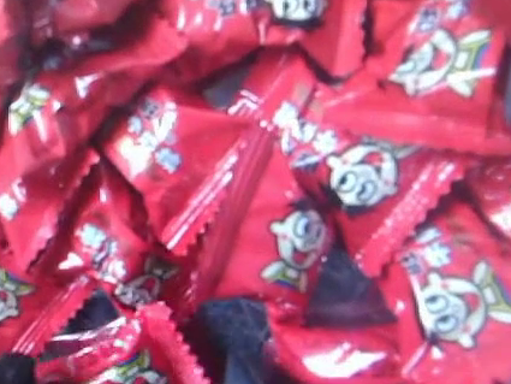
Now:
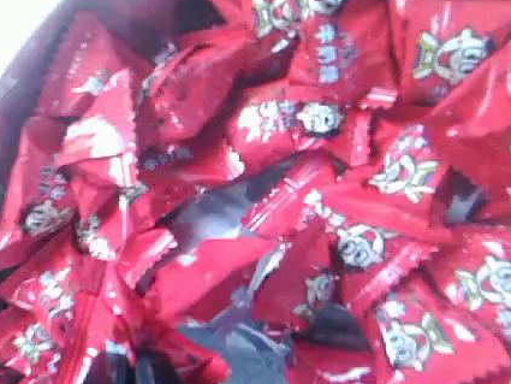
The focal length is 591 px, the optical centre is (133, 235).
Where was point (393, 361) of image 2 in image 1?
[430, 331]
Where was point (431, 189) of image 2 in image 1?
[490, 70]
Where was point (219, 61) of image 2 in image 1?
out of view
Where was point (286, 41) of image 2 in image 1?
out of view
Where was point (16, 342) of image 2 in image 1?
out of view
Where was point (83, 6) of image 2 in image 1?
out of view
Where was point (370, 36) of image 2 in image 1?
out of view
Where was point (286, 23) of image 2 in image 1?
out of view
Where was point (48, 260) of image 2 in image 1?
out of view
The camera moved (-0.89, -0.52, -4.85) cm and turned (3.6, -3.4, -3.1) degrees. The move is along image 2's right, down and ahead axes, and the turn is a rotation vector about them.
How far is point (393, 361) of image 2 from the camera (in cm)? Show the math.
In image 1: (430, 331)
Lens distortion: small
Without the rotation = (430, 331) rotated by (-3.6, 3.4, 3.1) degrees = (473, 391)
Parallax in x = 473 - 393 = 80 px
Pixels from centre = 473 - 133 = 340 px
Depth = (focal length · move right - pixels from centre · move ahead) / parallax = (591 · (-0.89) - 340 · (-4.85)) / 80 = (-525.99 - (-1649)) / 80 = 1123.01 / 80 = 14.0 cm
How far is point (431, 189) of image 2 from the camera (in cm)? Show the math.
In image 1: (490, 70)
Lens distortion: too large to triangulate
Depth by eye ≈ 13.6 cm
